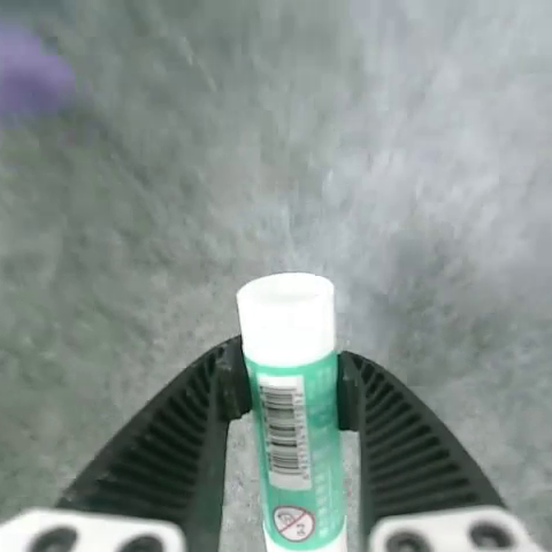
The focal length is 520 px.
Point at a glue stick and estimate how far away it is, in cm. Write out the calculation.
Pixel: (285, 309)
Endpoints: (253, 415), (336, 411)
Size in pixels = sqrt((336 - 253)^2 + (415 - 411)^2) = 83 px
Physical size: about 1.9 cm
Distance from the camera = focal length * physical size / size in pixels = 520 * 1.9 / 83 = 11.9 cm
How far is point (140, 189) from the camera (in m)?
0.19
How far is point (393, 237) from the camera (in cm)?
19.5
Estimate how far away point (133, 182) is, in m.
0.19
